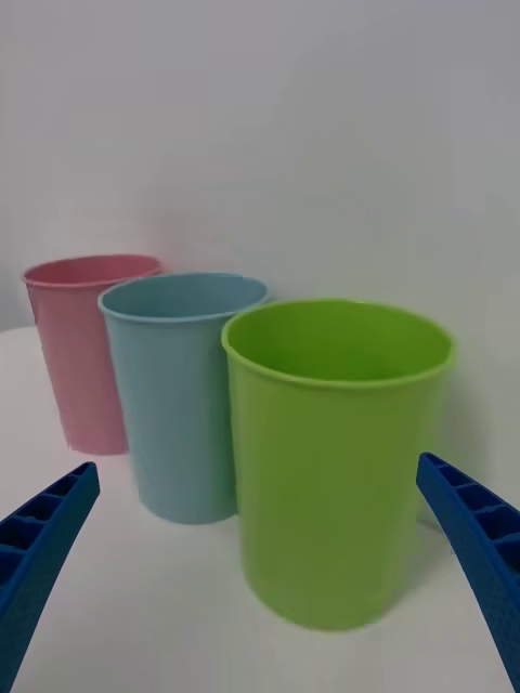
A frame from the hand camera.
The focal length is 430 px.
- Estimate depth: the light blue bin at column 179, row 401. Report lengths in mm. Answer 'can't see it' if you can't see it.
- 371 mm or so.
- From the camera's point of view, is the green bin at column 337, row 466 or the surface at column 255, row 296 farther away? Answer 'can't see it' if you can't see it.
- The surface at column 255, row 296 is further.
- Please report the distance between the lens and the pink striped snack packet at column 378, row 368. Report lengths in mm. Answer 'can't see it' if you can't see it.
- can't see it
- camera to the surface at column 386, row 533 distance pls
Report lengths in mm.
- 294 mm or so.
